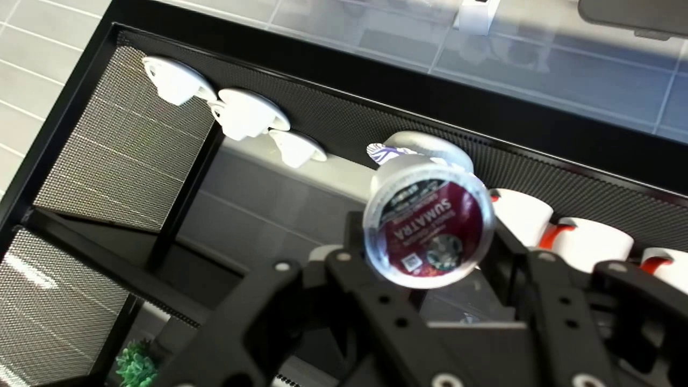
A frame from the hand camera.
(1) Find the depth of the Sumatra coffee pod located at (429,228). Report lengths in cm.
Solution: Looks like 14.9 cm.
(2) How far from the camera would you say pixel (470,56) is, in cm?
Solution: The camera is 73.2 cm from pixel (470,56).
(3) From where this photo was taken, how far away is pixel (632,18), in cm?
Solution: That's 60.1 cm.
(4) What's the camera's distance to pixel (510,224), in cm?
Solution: Somewhere near 50.3 cm.
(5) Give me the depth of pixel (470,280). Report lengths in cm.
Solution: Around 67.1 cm.
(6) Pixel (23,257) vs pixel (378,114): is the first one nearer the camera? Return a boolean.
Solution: False
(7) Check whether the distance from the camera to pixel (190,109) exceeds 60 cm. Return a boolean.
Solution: True
